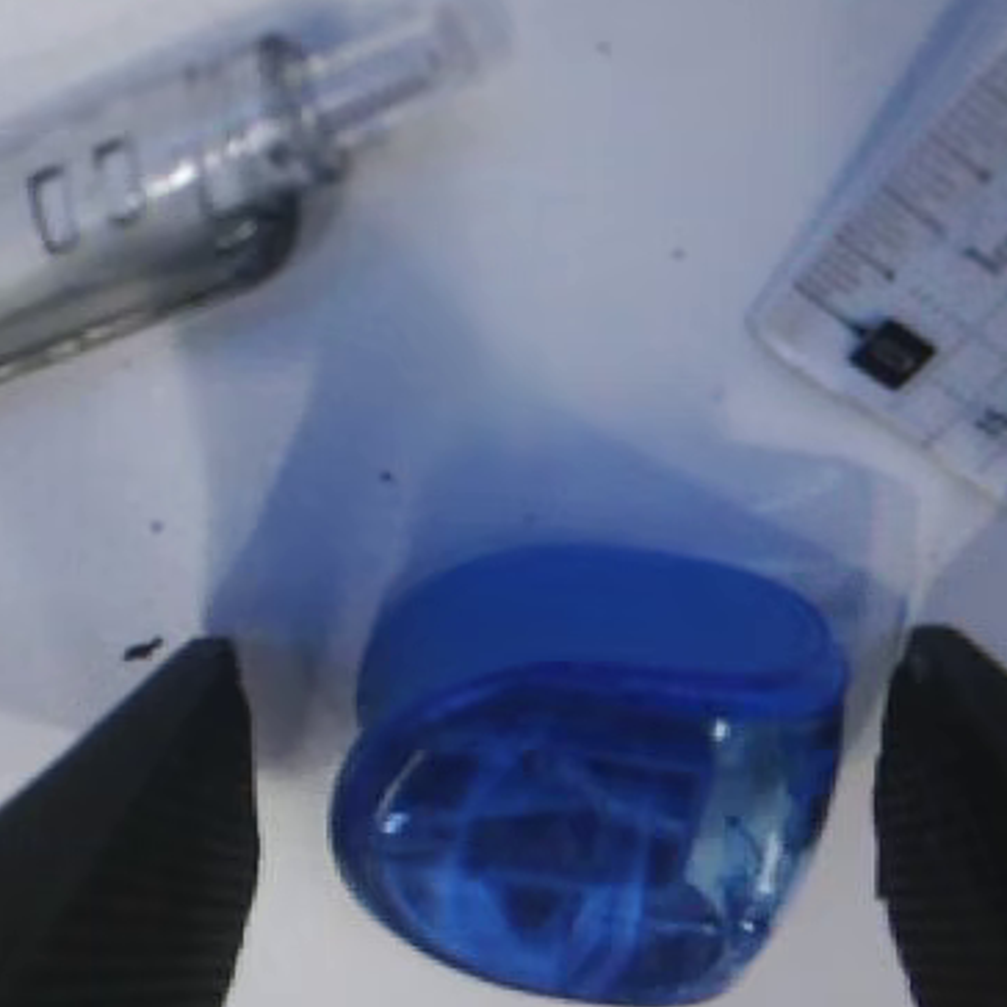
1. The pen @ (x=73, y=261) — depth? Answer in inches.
Approximately 3.7in
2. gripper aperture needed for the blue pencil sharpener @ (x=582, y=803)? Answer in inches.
Approximately 1.6in
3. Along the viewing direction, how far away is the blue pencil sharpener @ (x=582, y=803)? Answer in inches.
Approximately 4.2in
